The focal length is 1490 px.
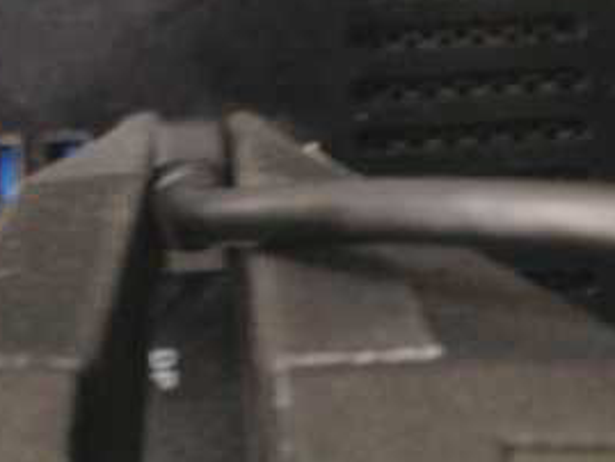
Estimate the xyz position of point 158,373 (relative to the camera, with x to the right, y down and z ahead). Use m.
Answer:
(-0.018, 0.017, 0.182)

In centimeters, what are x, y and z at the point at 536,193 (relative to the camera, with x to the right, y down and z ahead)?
(1.7, -0.3, 10.9)

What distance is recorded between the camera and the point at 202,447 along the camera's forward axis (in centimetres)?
18.1

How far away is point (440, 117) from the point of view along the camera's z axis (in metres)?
0.179

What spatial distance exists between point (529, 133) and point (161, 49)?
0.150ft

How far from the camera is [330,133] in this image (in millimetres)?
178

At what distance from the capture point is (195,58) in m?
0.175

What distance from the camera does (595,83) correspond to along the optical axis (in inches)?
7.13

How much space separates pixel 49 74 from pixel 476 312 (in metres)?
0.084

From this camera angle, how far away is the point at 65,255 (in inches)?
4.49

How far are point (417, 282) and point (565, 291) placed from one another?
0.083 meters

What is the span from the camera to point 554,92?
18.1 cm

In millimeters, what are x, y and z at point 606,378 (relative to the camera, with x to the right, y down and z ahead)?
(18, 9, 93)

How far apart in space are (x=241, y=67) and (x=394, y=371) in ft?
0.291

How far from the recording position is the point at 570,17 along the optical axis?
18.0 centimetres

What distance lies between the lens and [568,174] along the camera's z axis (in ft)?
0.601
